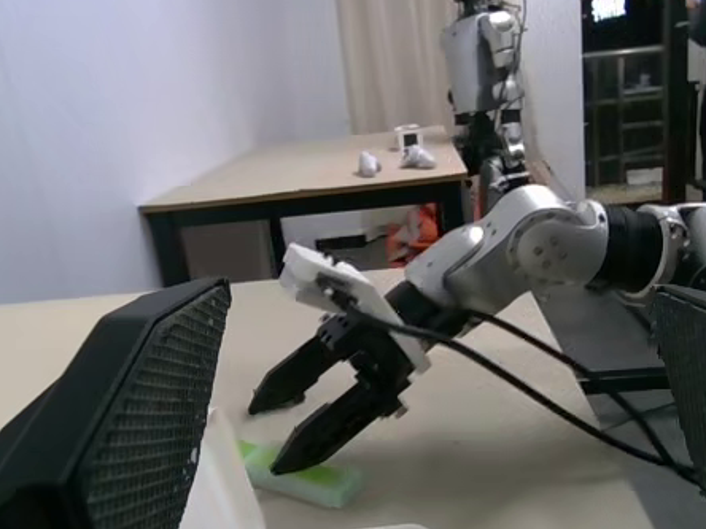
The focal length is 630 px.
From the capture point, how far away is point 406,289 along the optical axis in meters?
0.425

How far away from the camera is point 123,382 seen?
0.221ft

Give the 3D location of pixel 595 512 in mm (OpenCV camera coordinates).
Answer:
(137, 141, 344)

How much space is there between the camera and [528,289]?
41.3cm

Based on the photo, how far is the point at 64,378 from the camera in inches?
2.67

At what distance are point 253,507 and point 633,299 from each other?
0.282 metres

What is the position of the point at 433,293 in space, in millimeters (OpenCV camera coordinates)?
(53, 19, 413)

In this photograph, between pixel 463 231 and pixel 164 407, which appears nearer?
pixel 164 407

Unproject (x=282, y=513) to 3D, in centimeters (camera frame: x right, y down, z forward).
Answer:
(-4.2, 14.9, 37.8)

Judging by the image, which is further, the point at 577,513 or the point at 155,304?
the point at 577,513

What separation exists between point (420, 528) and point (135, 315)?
0.293m

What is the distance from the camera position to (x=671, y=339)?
9.4cm

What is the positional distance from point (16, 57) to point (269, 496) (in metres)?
0.919

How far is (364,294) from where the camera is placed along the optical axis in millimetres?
388

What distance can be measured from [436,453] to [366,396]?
60 mm

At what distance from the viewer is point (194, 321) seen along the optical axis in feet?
0.289

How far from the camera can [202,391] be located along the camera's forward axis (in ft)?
0.302

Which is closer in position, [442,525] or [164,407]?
[164,407]

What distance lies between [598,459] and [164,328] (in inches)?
14.51

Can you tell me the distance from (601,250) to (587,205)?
0.030 metres

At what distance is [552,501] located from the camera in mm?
357
